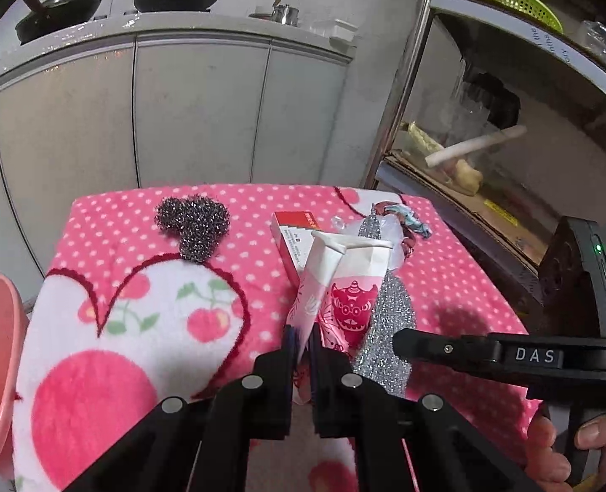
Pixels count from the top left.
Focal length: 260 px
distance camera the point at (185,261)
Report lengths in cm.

Approximately 20.9 centimeters.

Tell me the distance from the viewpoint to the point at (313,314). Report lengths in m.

It's about 0.105 meters away.

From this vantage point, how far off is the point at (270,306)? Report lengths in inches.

Looks like 7.7 inches.

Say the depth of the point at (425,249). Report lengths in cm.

About 30.8 centimeters from the camera.

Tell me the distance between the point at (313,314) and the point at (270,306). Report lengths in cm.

Just about 9.6 centimeters.

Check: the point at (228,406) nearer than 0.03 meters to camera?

No.

